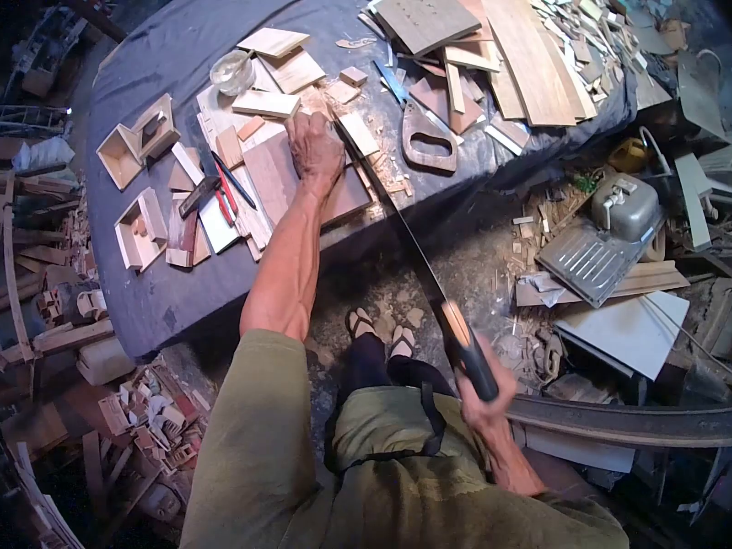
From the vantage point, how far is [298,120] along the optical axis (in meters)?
0.377

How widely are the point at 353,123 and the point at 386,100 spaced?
4.48 inches

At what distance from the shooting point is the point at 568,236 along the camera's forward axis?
1135 mm

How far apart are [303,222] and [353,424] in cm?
40.3

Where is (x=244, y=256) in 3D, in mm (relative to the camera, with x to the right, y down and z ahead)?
(-219, -32, 474)

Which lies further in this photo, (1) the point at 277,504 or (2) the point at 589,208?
(2) the point at 589,208

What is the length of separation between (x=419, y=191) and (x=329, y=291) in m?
0.870

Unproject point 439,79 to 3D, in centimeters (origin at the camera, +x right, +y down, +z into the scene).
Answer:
(14.1, -37.5, 43.3)

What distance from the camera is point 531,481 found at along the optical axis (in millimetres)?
272

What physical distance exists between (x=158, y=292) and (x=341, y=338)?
0.889 m

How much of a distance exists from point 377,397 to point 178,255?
0.496 metres

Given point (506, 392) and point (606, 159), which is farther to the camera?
point (606, 159)

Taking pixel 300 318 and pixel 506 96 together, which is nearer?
pixel 300 318

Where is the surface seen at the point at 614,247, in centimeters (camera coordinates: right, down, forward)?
(115.9, -12.3, 92.4)

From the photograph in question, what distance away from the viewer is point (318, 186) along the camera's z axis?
0.365 m

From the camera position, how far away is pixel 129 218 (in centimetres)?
46.3

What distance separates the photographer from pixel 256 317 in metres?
0.247

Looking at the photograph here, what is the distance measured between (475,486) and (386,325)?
3.478 feet

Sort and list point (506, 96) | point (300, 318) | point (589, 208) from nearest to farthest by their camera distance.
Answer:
point (300, 318)
point (506, 96)
point (589, 208)

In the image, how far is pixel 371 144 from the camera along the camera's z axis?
0.423 metres

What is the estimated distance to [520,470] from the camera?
282mm

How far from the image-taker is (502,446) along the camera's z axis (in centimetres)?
29.7

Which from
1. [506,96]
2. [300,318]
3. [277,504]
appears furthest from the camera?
[506,96]
